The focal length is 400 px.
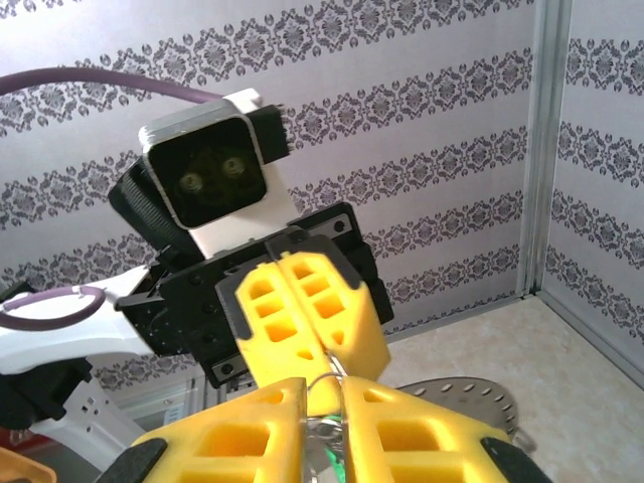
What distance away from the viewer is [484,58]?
2.171 ft

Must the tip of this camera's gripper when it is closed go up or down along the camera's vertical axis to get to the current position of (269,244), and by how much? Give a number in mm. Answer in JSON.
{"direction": "up", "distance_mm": 36}

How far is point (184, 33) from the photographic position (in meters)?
0.554

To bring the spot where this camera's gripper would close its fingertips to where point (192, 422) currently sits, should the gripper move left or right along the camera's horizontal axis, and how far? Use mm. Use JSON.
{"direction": "left", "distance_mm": 24}

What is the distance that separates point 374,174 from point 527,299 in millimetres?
461

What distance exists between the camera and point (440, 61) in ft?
2.131

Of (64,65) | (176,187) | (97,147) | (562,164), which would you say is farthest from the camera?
(562,164)

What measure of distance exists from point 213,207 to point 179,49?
1.642 feet

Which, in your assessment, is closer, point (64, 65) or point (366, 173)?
point (64, 65)

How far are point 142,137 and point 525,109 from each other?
75.4 cm

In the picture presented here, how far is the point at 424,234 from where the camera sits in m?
0.815

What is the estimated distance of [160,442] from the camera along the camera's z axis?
64 millimetres

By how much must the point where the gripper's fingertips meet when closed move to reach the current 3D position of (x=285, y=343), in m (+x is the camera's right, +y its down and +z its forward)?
(-0.013, -0.003, 0.037)

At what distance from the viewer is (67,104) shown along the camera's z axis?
567 mm

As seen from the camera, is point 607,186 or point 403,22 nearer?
point 403,22

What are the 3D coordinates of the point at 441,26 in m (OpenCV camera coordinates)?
(0.189, -0.348, 0.623)

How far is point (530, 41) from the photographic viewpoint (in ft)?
2.176

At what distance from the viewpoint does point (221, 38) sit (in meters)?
0.567

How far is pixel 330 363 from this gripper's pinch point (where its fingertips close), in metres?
0.028

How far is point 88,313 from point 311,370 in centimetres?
27.2

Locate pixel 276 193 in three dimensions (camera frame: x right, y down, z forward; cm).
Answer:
(-2.3, -2.6, 19.5)

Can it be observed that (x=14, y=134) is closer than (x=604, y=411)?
Yes

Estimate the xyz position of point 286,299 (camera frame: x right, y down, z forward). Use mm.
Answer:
(-13, 20, 145)

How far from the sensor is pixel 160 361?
831 millimetres

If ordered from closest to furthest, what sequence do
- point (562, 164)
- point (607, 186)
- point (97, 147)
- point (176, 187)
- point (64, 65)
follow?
1. point (176, 187)
2. point (64, 65)
3. point (97, 147)
4. point (607, 186)
5. point (562, 164)

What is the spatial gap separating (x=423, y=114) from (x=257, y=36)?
0.996 feet

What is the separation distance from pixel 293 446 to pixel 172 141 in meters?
0.118
